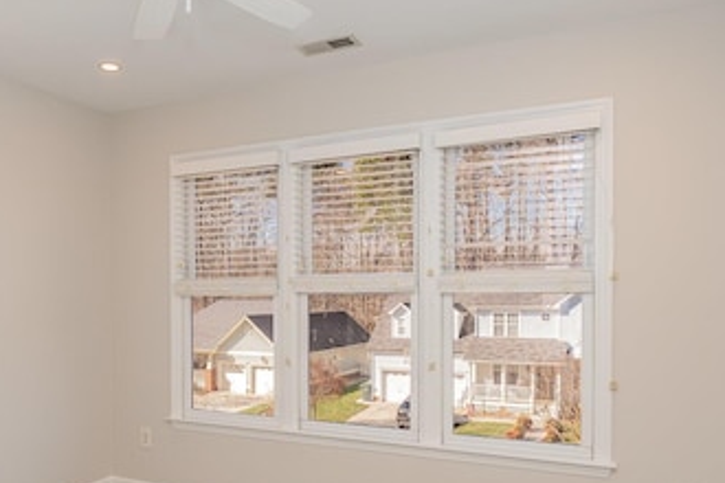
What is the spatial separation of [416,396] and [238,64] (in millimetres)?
2025

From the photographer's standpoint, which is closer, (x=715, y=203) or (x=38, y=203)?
(x=715, y=203)

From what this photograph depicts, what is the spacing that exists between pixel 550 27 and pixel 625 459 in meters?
2.04

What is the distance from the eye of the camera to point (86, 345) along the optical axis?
373 cm

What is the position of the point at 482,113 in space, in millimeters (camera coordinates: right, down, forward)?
(576, -618, 3177)

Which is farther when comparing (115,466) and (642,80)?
(115,466)

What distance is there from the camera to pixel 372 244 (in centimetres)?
339

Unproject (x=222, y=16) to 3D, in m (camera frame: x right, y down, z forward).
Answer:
(-0.63, -0.98, 2.75)

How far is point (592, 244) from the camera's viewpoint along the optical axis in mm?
2983

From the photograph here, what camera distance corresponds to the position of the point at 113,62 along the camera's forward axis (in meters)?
3.20

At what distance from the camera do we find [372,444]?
10.6 feet

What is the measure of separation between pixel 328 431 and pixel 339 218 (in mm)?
1232

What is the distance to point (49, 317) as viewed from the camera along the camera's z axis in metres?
3.49

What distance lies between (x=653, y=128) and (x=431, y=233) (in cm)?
109

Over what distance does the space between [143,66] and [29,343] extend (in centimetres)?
173

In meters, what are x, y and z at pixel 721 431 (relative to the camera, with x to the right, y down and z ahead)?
(1.54, 0.84, 2.68)

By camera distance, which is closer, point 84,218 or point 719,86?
point 719,86

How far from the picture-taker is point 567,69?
120 inches

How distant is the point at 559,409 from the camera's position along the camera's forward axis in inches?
117

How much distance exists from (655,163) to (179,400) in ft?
9.72

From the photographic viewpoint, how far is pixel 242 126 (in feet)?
12.1
